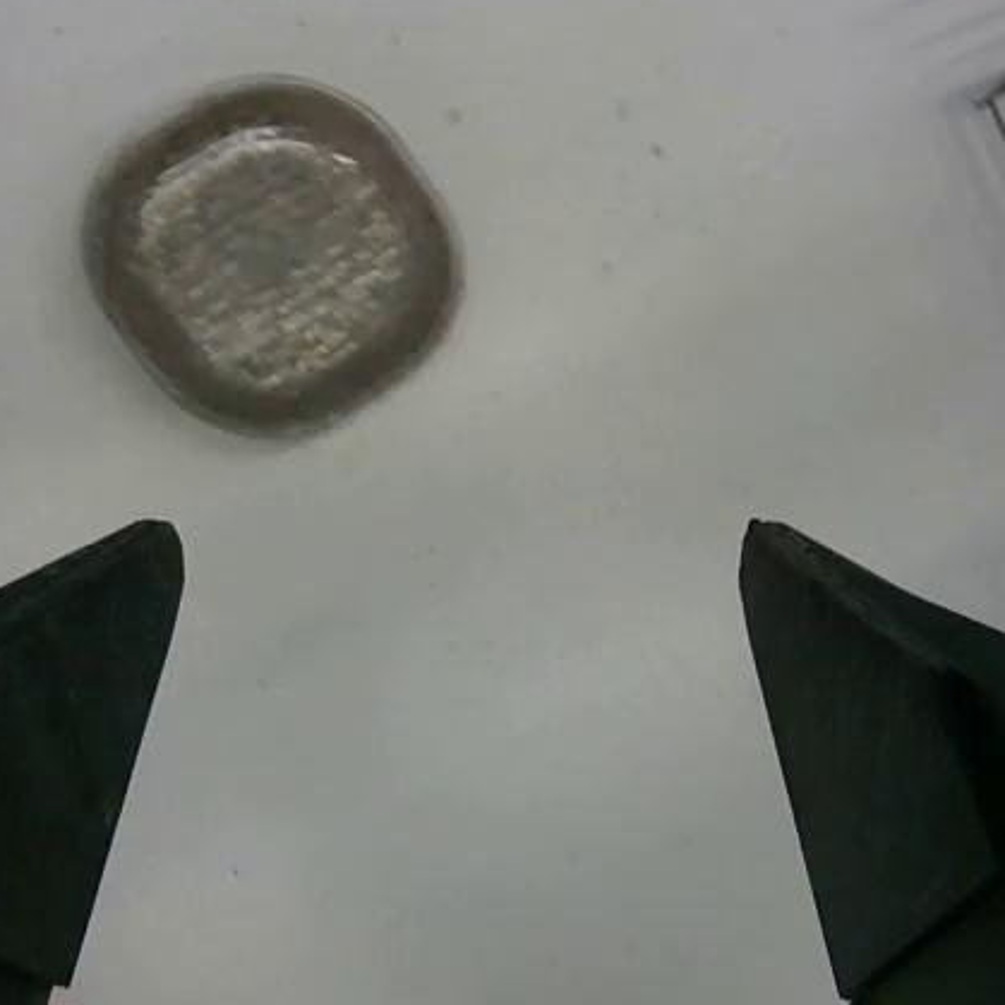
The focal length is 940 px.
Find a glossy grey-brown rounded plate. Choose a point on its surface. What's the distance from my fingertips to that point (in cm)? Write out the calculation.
Where the fingertips would meet: pixel (456, 545), depth ≈ 14.9 cm
Glossy grey-brown rounded plate: pixel (272, 250), depth ≈ 40.8 cm
Forward = object depth - fingertip depth = 40.8 - 14.9 = 25.9 cm
Right of the fingertips ≈ -9.1 cm
Down from the fingertips ≈ -10.0 cm
Total distance = √(forward² + right² + down²) = √(25.9² + (-9.1)² + (-10.0)²) = 29.2 cm
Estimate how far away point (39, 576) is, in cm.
11.7
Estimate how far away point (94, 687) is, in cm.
11.9
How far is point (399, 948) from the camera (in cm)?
41.5
